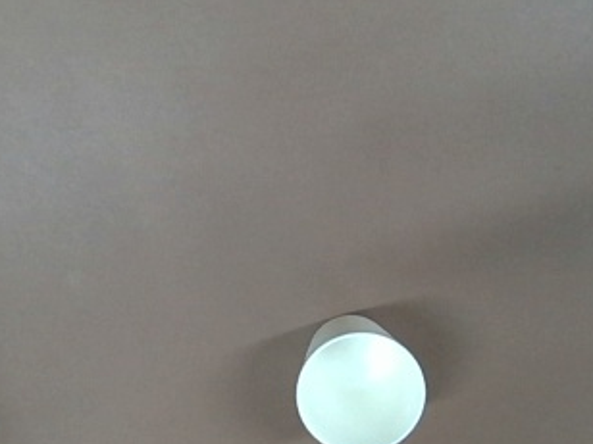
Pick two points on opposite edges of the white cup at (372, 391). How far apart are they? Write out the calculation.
Actual size ≈ 7.6 cm
Endpoints: (302, 367), (422, 409)
Size in the image = √((422 - 302)² + (409 - 367)²) = 127 px
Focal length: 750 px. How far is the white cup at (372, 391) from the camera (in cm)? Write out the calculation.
Depth = focal length × actual size / size in the image = 750 × 7.6 / 127 = 44.9 cm
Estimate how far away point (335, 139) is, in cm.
50.0
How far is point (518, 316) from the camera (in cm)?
52.0
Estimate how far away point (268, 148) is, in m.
0.502
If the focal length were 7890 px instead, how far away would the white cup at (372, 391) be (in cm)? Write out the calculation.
Depth = focal length × actual size / size in the image = 7890 × 7.6 / 127 = 472.2 cm
